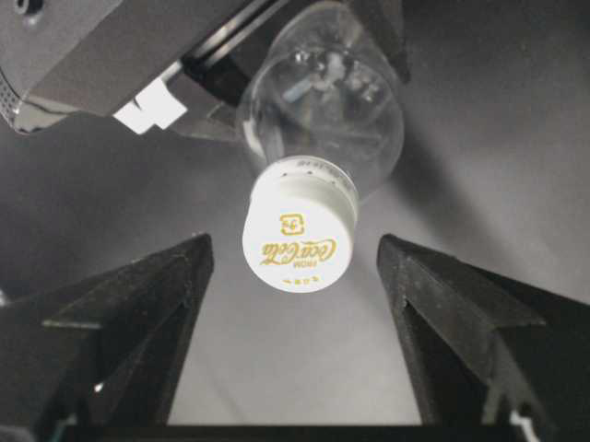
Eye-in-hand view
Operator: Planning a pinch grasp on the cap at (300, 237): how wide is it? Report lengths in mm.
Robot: 30 mm
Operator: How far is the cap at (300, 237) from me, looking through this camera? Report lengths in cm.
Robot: 16.4 cm
